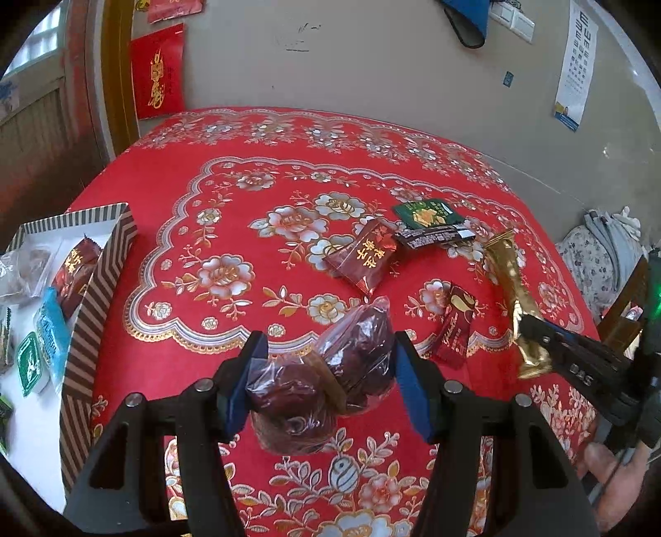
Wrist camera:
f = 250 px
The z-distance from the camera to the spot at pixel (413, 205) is 29.5 cm.
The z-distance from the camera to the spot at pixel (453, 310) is 19.8 cm.
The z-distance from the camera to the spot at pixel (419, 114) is 53.9 cm.
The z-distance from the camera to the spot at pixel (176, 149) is 33.1 cm.
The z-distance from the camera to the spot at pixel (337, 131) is 44.9 cm.
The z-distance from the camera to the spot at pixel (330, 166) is 34.2 cm.
